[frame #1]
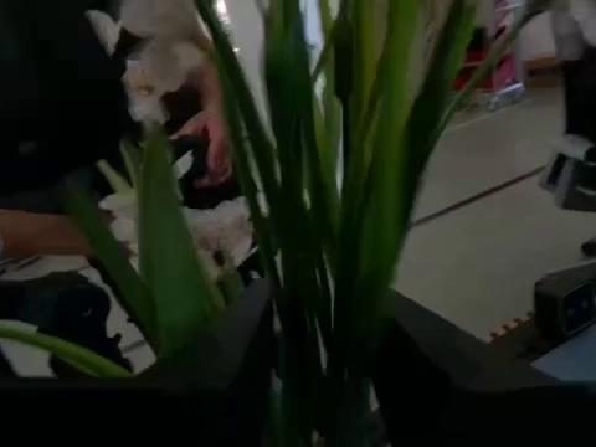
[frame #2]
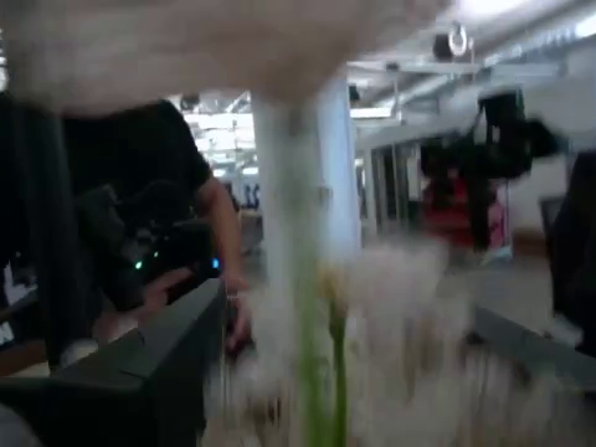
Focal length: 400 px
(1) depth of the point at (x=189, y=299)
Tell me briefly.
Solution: Depth: 8.9 centimetres.
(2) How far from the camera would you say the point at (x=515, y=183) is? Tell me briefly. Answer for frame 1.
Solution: Looks like 266.5 centimetres.
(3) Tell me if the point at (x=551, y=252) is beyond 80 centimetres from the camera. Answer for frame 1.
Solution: yes
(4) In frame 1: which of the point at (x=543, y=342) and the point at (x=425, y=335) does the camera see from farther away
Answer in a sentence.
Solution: The point at (x=543, y=342) is the farther one.
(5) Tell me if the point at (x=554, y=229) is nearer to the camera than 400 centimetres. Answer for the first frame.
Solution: yes
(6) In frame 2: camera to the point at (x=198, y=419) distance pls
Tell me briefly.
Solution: 8.2 centimetres, roughly.
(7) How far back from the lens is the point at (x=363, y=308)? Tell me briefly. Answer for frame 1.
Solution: Maybe 8.8 centimetres.
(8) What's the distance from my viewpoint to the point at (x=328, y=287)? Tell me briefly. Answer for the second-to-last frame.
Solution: 9.0 centimetres or so.
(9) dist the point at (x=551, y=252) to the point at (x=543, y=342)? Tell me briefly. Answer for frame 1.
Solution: Close to 177.2 centimetres.
